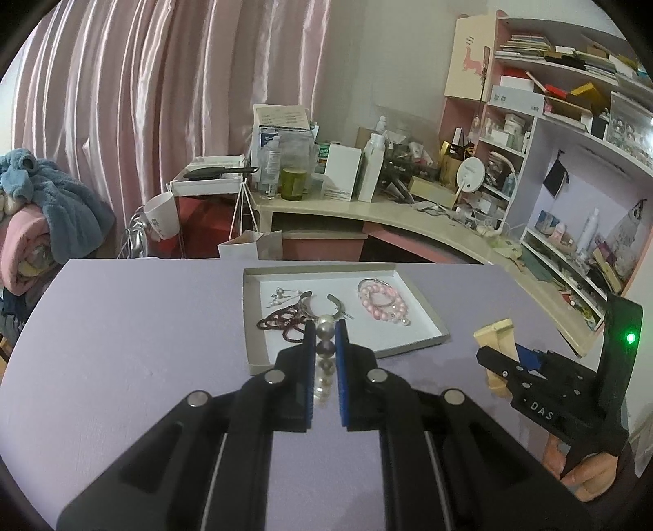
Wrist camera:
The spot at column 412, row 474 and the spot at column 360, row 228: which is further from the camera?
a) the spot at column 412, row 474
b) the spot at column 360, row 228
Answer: b)
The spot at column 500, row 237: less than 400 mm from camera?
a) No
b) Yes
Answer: a)
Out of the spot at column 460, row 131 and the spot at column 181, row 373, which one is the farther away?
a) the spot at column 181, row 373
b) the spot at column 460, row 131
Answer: b)
